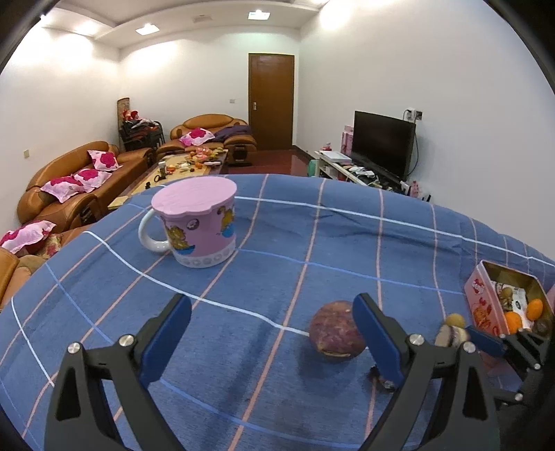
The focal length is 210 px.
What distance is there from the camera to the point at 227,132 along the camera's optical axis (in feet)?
9.904

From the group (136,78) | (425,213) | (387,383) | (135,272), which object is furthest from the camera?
(136,78)

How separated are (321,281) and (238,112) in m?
4.136

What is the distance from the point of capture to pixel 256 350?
0.515 feet

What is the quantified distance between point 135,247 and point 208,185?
0.136 m

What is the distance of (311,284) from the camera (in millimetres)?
220

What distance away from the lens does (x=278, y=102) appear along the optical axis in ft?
11.620

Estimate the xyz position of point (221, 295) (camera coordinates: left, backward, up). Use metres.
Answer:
(0.051, -0.207, -0.059)

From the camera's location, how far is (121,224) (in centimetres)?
26.3

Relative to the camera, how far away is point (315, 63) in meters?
2.509

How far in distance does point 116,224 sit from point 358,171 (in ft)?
5.666

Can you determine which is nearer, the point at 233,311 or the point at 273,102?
the point at 233,311

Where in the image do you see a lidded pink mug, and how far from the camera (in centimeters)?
[196,225], 20.7 centimeters

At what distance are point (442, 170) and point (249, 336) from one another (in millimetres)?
1529

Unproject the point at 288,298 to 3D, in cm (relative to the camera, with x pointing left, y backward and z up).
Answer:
(-1.7, -20.5, -6.1)

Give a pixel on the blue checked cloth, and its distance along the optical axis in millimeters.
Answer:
(264, 264), 248 millimeters

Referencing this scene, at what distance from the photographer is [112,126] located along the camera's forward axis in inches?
108.67

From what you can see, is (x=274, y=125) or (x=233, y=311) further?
(x=274, y=125)

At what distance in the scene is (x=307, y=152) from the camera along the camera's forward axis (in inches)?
136.33
